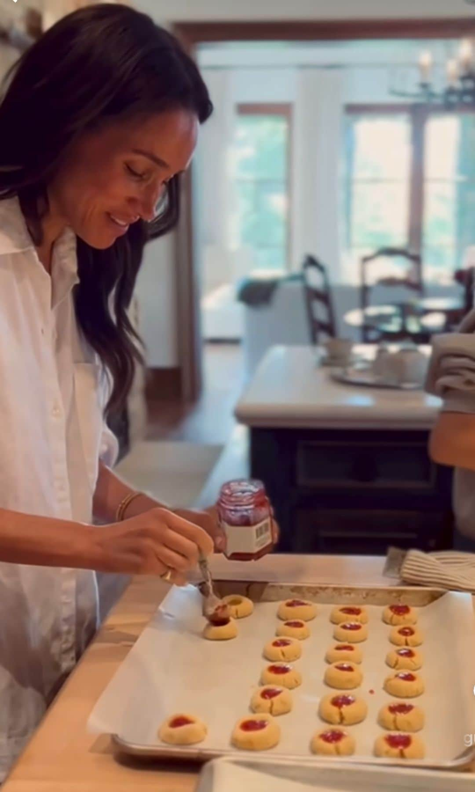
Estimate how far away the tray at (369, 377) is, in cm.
226.4
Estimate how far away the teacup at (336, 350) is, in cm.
248.4
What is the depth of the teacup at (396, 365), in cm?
218.8
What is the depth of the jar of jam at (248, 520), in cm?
99.3
